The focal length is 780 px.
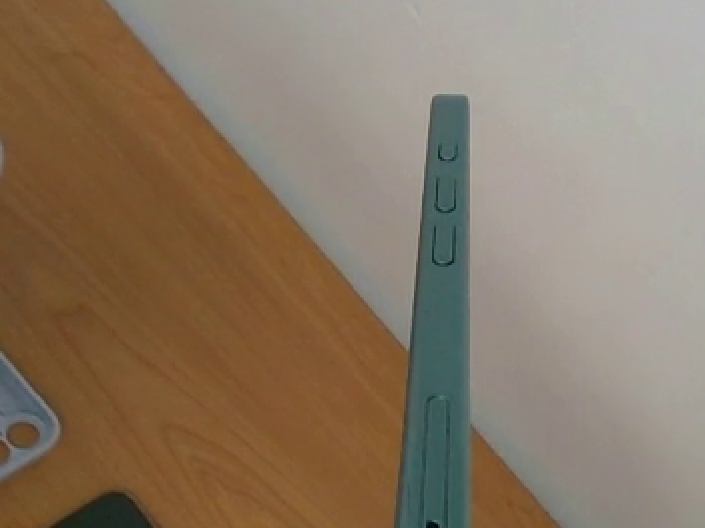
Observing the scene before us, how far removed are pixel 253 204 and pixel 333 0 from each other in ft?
0.532

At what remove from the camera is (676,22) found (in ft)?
1.358

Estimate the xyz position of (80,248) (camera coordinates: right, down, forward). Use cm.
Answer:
(-17.1, -0.9, 51.1)

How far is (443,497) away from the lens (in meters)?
0.088

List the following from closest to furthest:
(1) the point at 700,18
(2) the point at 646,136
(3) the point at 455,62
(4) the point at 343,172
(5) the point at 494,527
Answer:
1. (1) the point at 700,18
2. (2) the point at 646,136
3. (3) the point at 455,62
4. (5) the point at 494,527
5. (4) the point at 343,172

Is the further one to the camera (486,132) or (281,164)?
(281,164)

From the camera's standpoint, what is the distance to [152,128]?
60.3 centimetres

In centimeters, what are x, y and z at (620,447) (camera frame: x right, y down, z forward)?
(19.0, 13.0, 53.0)

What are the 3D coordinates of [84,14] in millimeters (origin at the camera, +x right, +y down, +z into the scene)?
(-205, -191, 636)

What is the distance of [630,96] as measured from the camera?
44.2 cm

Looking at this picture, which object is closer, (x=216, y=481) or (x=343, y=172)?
(x=216, y=481)

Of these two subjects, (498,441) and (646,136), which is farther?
(498,441)

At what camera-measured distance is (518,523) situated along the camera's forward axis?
0.559 meters

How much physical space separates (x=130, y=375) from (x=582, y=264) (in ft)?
0.953

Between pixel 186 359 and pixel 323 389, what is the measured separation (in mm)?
98

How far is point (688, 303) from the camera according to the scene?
1.523 ft

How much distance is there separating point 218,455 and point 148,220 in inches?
6.88

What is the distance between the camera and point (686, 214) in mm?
445

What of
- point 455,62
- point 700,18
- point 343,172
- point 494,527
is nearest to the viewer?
point 700,18

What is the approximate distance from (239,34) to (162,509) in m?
0.345

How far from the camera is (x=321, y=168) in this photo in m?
0.598

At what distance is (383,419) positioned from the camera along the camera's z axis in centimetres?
55.3

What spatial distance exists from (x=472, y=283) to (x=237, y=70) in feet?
0.790
